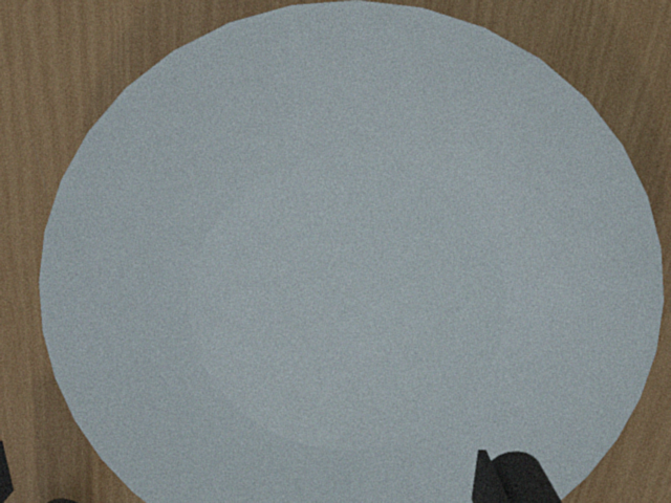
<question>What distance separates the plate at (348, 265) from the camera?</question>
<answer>19.1 cm</answer>
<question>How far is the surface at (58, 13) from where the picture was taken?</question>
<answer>17.0 cm</answer>
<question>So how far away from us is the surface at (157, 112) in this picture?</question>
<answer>15.9 cm</answer>
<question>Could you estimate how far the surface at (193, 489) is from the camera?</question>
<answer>20.7 cm</answer>
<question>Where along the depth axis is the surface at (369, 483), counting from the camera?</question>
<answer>21.6 cm</answer>
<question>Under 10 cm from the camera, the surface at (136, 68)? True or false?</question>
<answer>false</answer>
